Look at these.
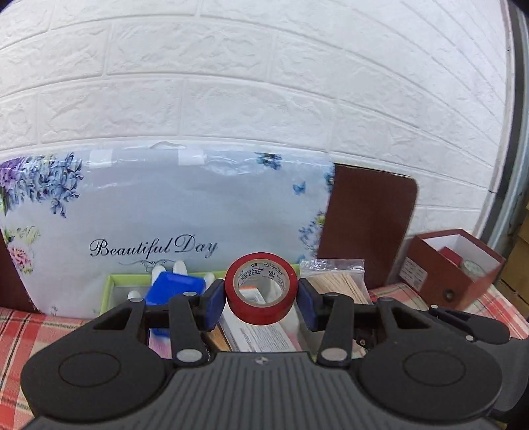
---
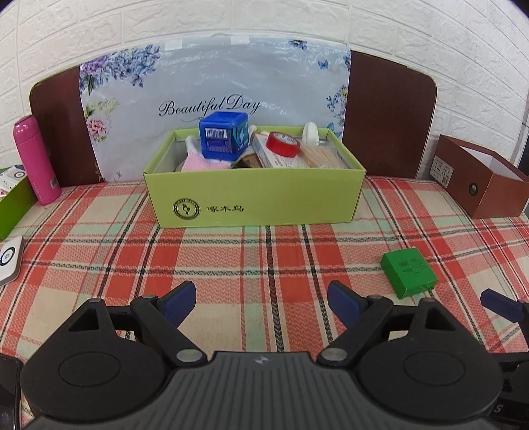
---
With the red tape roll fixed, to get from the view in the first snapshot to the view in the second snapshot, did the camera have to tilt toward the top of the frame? no
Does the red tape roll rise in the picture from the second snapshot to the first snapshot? no
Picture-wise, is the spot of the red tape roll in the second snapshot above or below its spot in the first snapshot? above
